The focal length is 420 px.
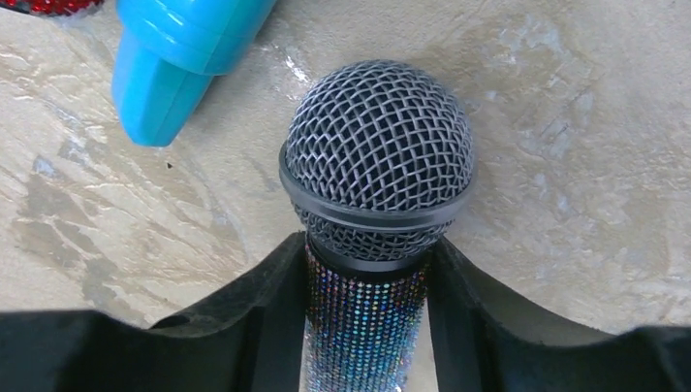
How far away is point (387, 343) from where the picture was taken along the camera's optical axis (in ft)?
0.41

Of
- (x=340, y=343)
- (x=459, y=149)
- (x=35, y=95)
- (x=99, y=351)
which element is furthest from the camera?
(x=35, y=95)

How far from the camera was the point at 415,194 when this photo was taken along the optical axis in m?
0.10

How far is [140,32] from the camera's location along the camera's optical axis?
0.326 feet

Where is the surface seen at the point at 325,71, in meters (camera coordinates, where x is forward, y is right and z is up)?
(0.129, -0.006, 0.038)

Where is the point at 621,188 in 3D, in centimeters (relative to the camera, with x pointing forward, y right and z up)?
(13.4, 9.2, 0.2)

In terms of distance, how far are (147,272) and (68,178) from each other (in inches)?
1.95

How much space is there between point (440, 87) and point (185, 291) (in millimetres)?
144

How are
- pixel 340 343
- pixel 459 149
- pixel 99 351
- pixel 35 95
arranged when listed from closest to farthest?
1. pixel 99 351
2. pixel 459 149
3. pixel 340 343
4. pixel 35 95

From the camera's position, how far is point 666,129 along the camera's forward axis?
12.1 centimetres

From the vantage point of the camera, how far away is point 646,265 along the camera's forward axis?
0.487ft

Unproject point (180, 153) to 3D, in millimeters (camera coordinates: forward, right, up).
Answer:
(152, -58, 15)

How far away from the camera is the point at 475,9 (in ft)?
0.37

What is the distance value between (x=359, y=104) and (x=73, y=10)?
0.237 ft

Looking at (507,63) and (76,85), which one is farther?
(76,85)

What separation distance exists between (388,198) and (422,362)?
3.6 cm

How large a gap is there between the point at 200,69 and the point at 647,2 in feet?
0.39

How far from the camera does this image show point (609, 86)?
11.8cm

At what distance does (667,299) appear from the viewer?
15.5 centimetres

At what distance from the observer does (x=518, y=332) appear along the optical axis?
65 mm

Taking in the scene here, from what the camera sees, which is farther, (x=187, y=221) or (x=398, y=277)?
(x=187, y=221)

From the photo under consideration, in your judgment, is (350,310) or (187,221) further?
(187,221)

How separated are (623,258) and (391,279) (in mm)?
96
